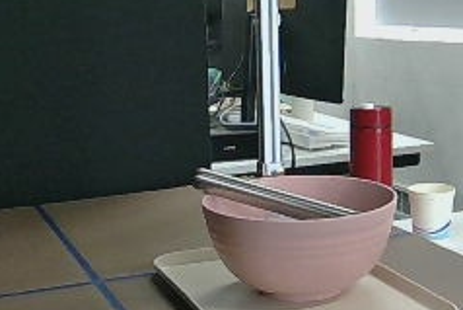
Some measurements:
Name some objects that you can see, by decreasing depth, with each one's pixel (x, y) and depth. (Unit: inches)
1. white paper cup: [430, 203], 54.8 in
2. red thermos: [370, 125], 52.6 in
3. pink bowl: [318, 260], 33.0 in

